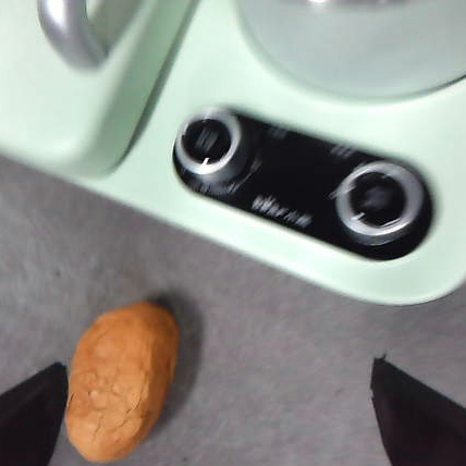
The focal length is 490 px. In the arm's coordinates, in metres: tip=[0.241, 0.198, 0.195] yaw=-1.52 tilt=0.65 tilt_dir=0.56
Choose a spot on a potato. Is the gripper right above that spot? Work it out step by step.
Potato: pixel (124, 359)
Going straight down, the gripper lands at: (320, 364)
Gap right in the picture ≈ -0.098 m
Gap up in the picture ≈ 0.001 m
Picture right, in the arm's axes = (cos(yaw), sin(yaw)) = (cos(-1.52), sin(-1.52)) = (0.051, -0.999)
Picture up, in the arm's axes = (-sin(yaw), cos(yaw)) = (0.999, 0.051)
Move = gap right × picture right + gap up × picture up = -0.098 × (0.051, -0.999) + 0.001 × (0.999, 0.051) = (-0.004, 0.098) m
New position = tip + move = (0.241, 0.198) + (-0.004, 0.098) = (0.237, 0.296) m
Length of the move = √((-0.004)² + 0.098²) = 0.098 m
Lined up (within 0.02 m)? 0.098 ≥ 0.02, so no
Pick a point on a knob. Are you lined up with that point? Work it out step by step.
Knob: pixel (211, 147)
Going straight down, the gripper lands at: (320, 364)
Gap right in the picture ≈ -0.038 m
Gap up in the picture ≈ 0.104 m
Picture right, in the arm's axes = (cos(yaw), sin(yaw)) = (cos(-1.52), sin(-1.52)) = (0.051, -0.999)
Picture up, in the arm's axes = (-sin(yaw), cos(yaw)) = (0.999, 0.051)
Move = gap right × picture right + gap up × picture up = -0.038 × (0.051, -0.999) + 0.104 × (0.999, 0.051) = (0.102, 0.043) m
New position = tip + move = (0.241, 0.198) + (0.102, 0.043) = (0.343, 0.241) m
Length of the move = √(0.102² + 0.043²) = 0.111 m
Lined up (within 0.02 m)? 0.111 ≥ 0.02, so no
